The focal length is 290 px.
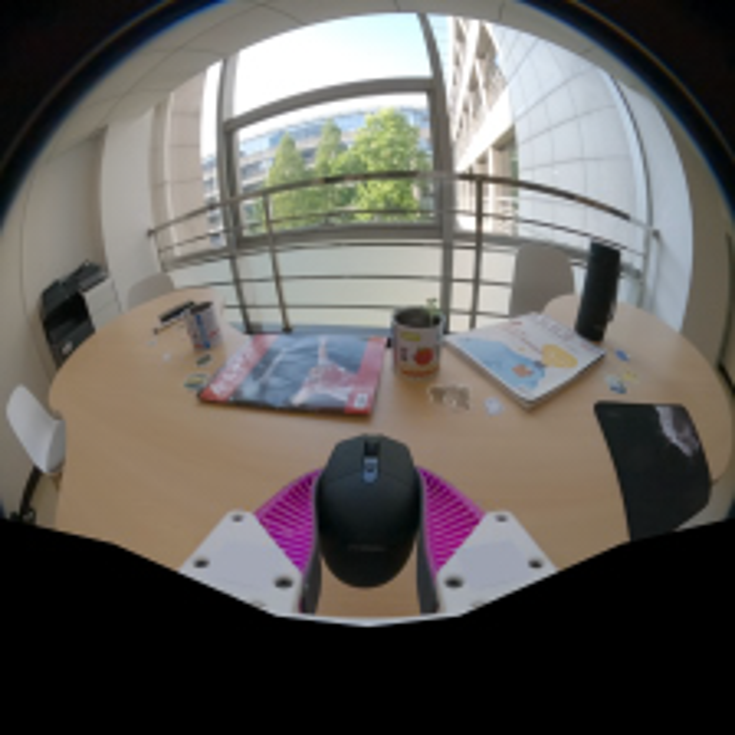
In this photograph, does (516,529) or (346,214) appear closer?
(516,529)

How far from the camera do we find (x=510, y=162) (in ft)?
4.10

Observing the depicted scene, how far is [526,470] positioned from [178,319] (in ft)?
2.95

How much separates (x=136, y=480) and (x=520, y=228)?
6.225 ft

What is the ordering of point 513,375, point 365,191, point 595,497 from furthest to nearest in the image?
1. point 365,191
2. point 513,375
3. point 595,497

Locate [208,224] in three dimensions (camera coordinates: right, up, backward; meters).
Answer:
(-1.262, 1.121, -1.805)

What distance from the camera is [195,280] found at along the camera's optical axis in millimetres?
2114

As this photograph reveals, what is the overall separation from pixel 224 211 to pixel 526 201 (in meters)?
2.03

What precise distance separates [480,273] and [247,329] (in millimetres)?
1830

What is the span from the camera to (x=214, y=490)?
0.865 ft

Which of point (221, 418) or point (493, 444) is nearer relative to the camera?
point (493, 444)

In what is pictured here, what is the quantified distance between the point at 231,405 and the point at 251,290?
6.247 feet

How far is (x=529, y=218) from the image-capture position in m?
1.31

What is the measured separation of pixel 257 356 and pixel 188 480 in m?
0.27

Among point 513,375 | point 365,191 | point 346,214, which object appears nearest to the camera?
point 513,375

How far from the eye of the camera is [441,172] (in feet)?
4.19

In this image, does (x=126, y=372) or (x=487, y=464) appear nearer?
(x=487, y=464)

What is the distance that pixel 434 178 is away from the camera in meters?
1.31

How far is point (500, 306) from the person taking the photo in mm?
1607

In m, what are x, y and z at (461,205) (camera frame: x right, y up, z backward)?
(0.523, 0.906, -1.368)

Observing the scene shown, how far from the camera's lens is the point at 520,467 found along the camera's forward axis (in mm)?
267

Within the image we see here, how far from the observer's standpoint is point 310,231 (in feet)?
5.53

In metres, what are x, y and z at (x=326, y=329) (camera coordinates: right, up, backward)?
(-0.298, 0.265, -2.046)
